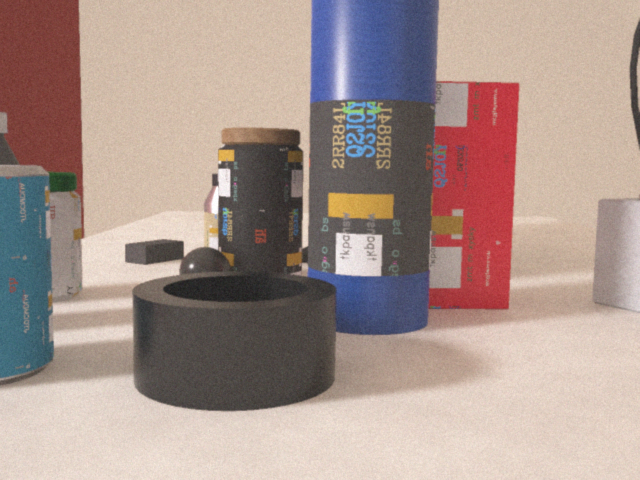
The depth of the jar near (261, 199) is 62 centimeters.
Of the two, the spot at (339, 244) and the box near (154, 251), the one nearest the camera is the spot at (339, 244).
The camera depth at the spot at (93, 370) is 37 centimeters.
The camera sees the spot at (274, 207) at a depth of 62 centimeters.
The spot at (533, 259) is at a depth of 84 centimeters.
Comparing the spot at (237, 294) with the spot at (66, 58), the object at greater depth is the spot at (66, 58).
